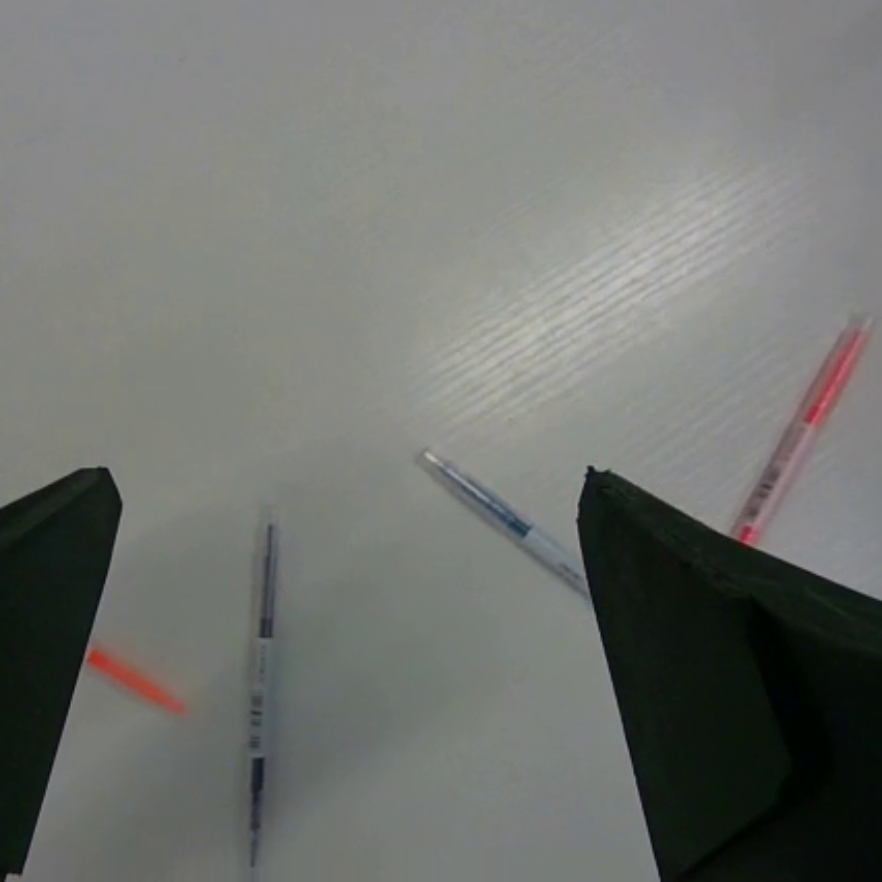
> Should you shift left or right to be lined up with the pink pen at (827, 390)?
right
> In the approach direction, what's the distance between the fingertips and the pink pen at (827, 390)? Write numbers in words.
thirteen centimetres
